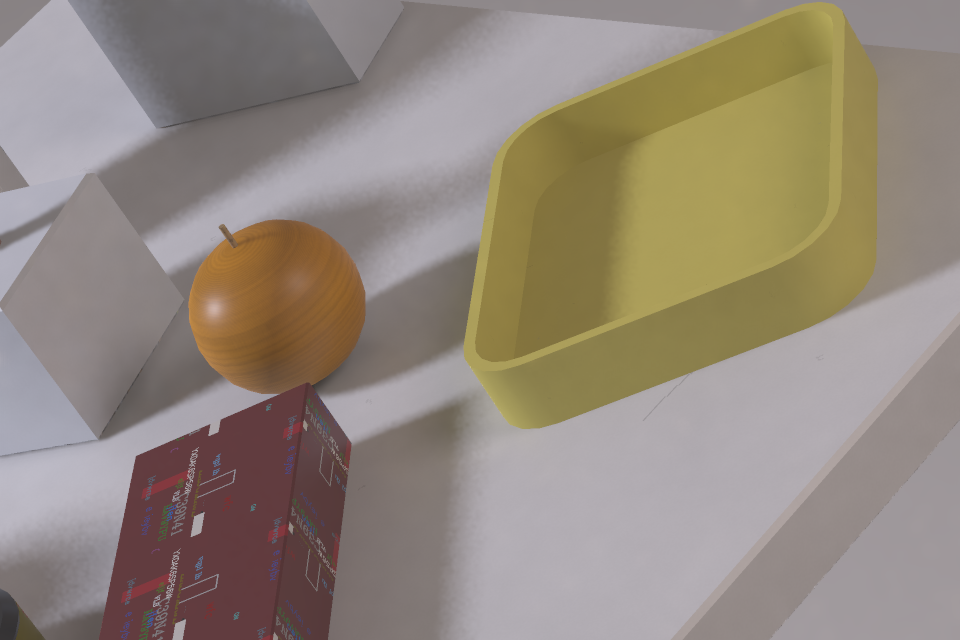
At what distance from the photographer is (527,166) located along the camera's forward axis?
1.406 m

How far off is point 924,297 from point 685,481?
0.102 meters

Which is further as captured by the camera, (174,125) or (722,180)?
(174,125)

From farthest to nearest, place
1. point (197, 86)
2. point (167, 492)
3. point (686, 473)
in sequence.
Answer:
point (197, 86) → point (167, 492) → point (686, 473)

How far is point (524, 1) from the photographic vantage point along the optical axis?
3.128m

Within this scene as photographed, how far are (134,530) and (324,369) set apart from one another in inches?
4.23

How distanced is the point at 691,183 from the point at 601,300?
64mm

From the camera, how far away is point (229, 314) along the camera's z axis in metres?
1.360

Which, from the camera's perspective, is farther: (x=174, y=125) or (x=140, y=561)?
(x=174, y=125)

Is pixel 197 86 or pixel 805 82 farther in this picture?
pixel 197 86

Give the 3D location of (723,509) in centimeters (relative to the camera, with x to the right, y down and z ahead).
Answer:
(8.0, 6.2, 119.4)

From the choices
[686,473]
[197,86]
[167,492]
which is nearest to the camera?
[686,473]

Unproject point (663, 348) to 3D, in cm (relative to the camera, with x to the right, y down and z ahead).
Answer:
(6.3, 1.0, 126.2)

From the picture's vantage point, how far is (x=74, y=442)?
1452 mm

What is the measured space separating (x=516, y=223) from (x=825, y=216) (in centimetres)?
17.2

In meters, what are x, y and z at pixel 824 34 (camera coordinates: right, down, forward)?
(0.129, -0.107, 1.367)

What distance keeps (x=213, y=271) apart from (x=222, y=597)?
0.556 ft

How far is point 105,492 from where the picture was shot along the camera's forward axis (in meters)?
1.412

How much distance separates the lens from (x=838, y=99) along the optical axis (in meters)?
1.301

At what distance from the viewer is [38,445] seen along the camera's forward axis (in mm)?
1462

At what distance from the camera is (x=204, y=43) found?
159.3 cm

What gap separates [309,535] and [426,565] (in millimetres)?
45

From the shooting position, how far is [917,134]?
131.2cm
